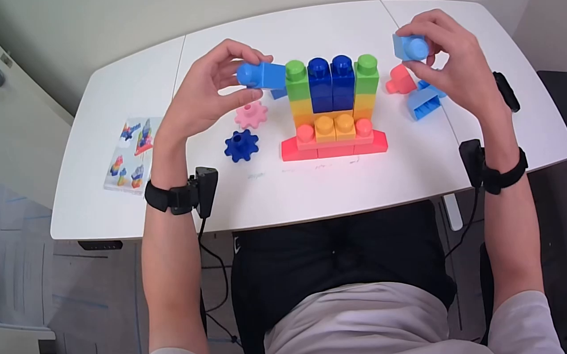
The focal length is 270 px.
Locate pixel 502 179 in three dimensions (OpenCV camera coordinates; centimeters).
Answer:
(27.8, 0.7, 26.4)

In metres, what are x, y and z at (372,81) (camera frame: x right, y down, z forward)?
(0.125, -0.133, 0.351)

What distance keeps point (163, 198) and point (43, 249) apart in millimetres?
2046

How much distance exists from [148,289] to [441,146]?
1.801 feet

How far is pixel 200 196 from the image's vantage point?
37.8 centimetres

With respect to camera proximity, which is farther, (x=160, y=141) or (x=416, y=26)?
(x=160, y=141)

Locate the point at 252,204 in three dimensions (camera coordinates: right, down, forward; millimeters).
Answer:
(-54, 48, 483)

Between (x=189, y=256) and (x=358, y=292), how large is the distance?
0.27 metres

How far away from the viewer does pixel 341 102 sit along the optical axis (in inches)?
15.52

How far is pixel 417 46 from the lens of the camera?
26.0cm

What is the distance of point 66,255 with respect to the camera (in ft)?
4.50

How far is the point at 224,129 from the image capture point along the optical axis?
21.27 inches

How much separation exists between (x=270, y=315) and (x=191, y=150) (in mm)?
358

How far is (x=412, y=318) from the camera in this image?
343mm

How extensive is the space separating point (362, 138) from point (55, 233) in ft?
2.58

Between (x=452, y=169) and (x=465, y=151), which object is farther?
(x=452, y=169)

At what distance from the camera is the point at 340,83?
0.36 m

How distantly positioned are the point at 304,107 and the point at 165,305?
0.35m

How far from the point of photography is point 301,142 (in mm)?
450

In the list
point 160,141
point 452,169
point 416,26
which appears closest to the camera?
point 416,26

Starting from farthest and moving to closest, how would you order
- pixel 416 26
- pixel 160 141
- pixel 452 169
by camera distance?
1. pixel 452 169
2. pixel 160 141
3. pixel 416 26

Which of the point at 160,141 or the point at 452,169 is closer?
the point at 160,141

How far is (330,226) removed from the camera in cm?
58.8
